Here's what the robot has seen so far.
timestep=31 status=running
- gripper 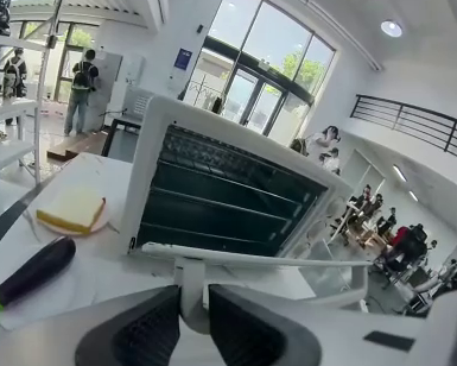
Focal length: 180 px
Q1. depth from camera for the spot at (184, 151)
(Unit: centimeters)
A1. 22.7 cm

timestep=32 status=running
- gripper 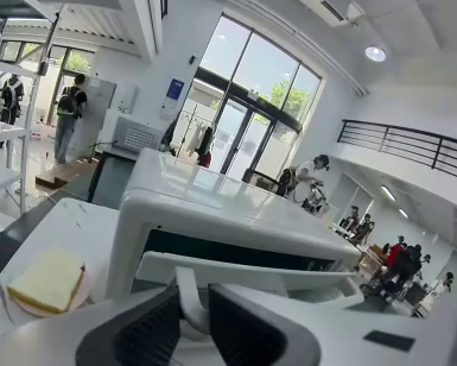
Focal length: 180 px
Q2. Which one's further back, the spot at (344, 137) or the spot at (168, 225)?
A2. The spot at (344, 137)

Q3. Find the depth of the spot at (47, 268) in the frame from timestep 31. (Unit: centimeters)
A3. 14.6 cm

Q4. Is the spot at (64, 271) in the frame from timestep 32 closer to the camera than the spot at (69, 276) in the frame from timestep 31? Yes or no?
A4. No

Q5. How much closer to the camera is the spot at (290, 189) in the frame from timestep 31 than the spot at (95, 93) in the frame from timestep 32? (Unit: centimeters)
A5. 274.0 cm

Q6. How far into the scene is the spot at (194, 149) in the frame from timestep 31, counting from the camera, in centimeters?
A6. 22.9 cm

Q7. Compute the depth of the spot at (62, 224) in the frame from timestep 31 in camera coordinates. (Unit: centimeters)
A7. 22.3 cm

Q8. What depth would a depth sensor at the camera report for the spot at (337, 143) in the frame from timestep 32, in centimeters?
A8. 544.7 cm

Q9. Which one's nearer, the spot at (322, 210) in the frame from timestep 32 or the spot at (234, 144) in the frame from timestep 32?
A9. The spot at (322, 210) in the frame from timestep 32

